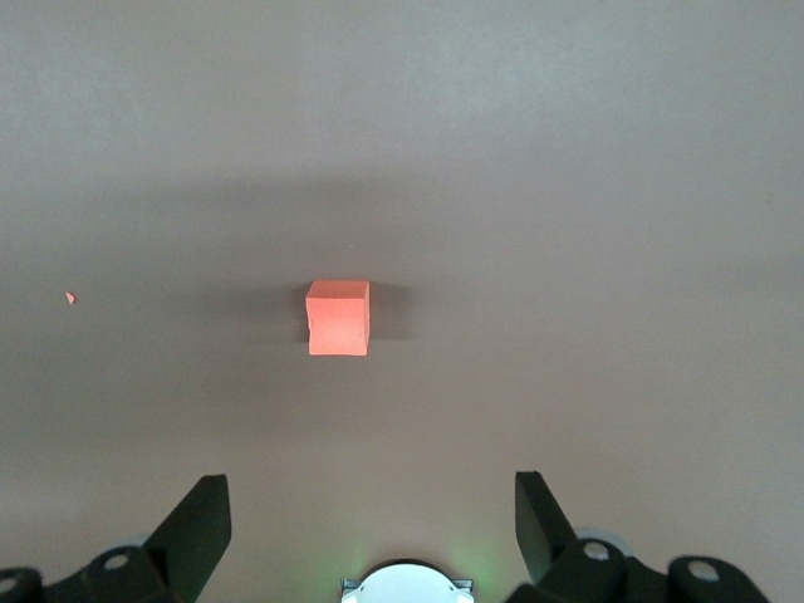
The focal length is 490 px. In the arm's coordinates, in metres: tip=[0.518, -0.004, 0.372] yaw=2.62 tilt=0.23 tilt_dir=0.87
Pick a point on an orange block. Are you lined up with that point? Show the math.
Orange block: at (339, 317)
Going straight down, the gripper lands at: (405, 241)
Offset right in the image ~ -0.064 m
Offset up in the image ~ -0.063 m
Image right, in the arm's axes = (cos(yaw), sin(yaw)) = (cos(2.62), sin(2.62)) = (-0.867, 0.498)
Image up, in the arm's axes = (-sin(yaw), cos(yaw)) = (-0.498, -0.867)
Move = offset right * image right + offset up * image up = -0.064 * (-0.867, 0.498) + (-0.063) * (-0.498, -0.867) = (0.087, 0.023) m
New position = tip + move = (0.518, -0.004) + (0.087, 0.023) = (0.605, 0.019) m
Length of the move = sqrt(0.087**2 + 0.023**2) = 0.090 m
Lined up (within 0.02 m)? 0.090 >= 0.02, so no
